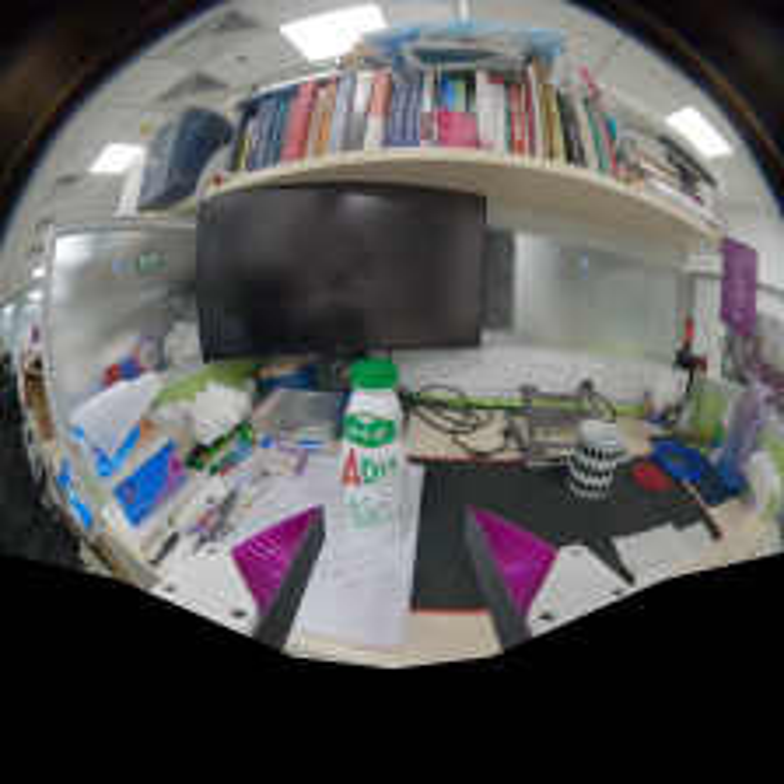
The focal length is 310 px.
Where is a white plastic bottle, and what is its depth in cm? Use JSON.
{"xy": [372, 449], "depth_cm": 26.8}
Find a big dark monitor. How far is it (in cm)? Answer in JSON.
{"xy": [302, 267], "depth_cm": 49.5}
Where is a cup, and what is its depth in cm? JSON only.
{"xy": [600, 446], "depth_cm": 34.4}
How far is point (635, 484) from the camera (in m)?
0.371
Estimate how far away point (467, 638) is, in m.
0.195
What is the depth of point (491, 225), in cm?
57.8
